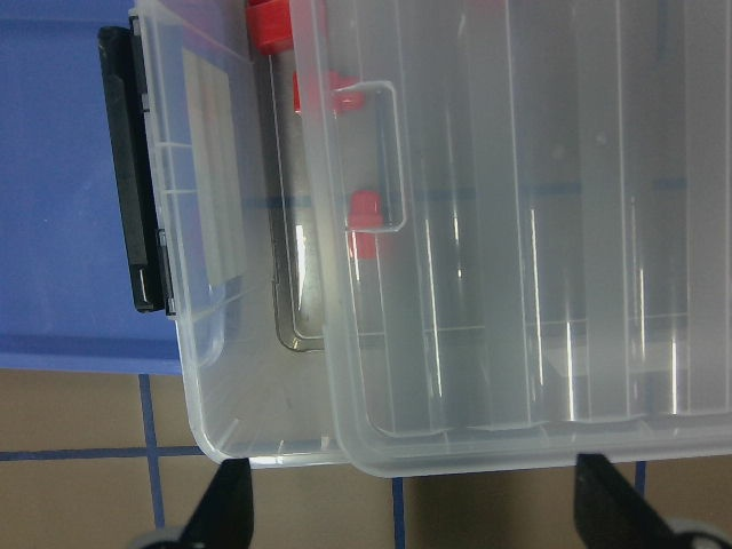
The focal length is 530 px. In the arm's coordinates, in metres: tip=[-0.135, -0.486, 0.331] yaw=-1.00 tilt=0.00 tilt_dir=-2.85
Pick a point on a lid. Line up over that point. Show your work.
Lid: at (451, 326)
Where the gripper would land: (385, 295)
Error right in the image ≈ 0.061 m
Error up in the image ≈ -0.031 m
Image right, in the arm's axes = (cos(yaw), sin(yaw)) = (cos(-1.00), sin(-1.00)) = (0.540, -0.841)
Image up, in the arm's axes = (-sin(yaw), cos(yaw)) = (0.841, 0.540)
Move = error right × image right + error up × image up = 0.061 × (0.540, -0.841) + (-0.031) × (0.841, 0.540) = (0.007, -0.068) m
Target = tip + move = (-0.135, -0.486) + (0.007, -0.068) = (-0.128, -0.554) m
Length of the move = √(0.007² + (-0.068)²) = 0.068 m
Already lined up (within 0.02 m)? 0.068 ≥ 0.02, so no
